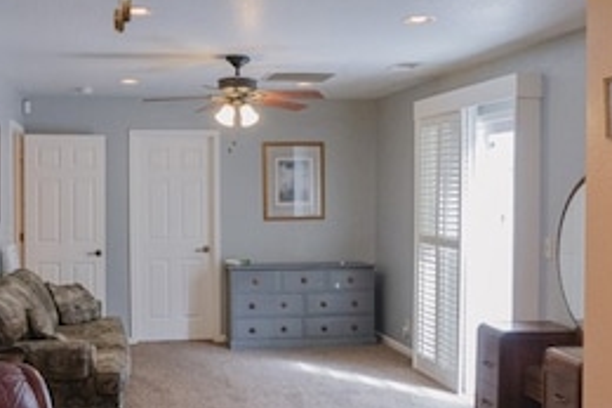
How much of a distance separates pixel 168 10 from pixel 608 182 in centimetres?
207

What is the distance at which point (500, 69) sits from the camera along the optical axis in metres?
5.06

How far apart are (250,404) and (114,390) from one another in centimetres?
121

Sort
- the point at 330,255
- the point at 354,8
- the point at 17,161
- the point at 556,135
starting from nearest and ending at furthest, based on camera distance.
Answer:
1. the point at 354,8
2. the point at 556,135
3. the point at 17,161
4. the point at 330,255

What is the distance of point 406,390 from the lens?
5503mm

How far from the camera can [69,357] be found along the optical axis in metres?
3.98

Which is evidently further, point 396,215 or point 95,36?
point 396,215

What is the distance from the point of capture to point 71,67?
16.4 feet

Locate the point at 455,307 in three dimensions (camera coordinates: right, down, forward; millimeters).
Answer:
(1059, 751, 5479)

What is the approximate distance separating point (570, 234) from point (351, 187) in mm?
3187

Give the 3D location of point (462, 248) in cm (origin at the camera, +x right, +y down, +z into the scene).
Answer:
(109, 32, 539)

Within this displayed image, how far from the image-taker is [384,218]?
23.6 feet

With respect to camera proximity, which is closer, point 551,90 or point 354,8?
point 354,8

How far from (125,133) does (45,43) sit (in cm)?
263

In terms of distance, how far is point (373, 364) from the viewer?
6266 millimetres

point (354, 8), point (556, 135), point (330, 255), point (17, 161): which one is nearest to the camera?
point (354, 8)

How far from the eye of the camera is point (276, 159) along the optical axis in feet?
23.5

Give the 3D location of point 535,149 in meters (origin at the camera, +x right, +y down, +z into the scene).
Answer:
(1.37, -0.33, 4.66)

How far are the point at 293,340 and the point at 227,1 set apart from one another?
4078 millimetres

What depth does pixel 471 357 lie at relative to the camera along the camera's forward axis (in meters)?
5.39

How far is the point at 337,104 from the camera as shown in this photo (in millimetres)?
7322

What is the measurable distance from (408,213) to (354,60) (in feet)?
6.31

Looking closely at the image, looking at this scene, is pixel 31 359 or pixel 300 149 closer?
pixel 31 359
